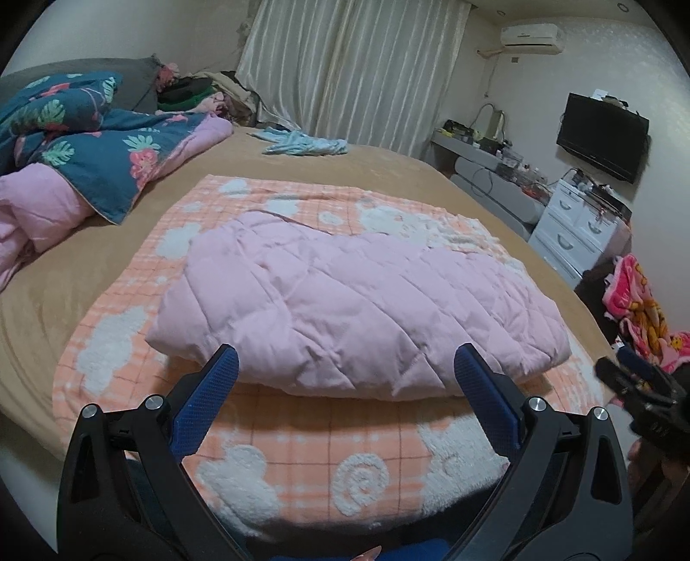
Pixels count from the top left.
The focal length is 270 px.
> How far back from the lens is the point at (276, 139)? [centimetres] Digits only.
131.6
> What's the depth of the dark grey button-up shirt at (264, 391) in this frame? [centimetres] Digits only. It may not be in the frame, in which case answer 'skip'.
skip
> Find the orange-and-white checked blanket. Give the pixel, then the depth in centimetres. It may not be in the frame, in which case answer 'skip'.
(302, 445), 23.5 centimeters
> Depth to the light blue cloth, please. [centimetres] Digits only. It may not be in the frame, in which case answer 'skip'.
116.9
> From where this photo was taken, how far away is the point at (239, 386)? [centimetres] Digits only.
26.2
